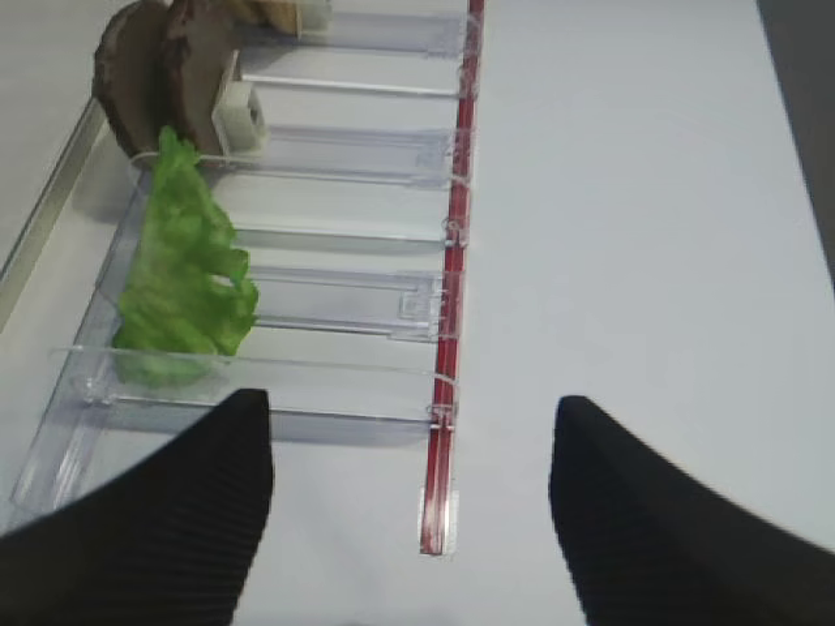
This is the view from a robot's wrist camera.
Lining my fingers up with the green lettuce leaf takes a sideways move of 10.0 cm to the left.
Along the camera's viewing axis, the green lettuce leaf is 27.9 cm out.
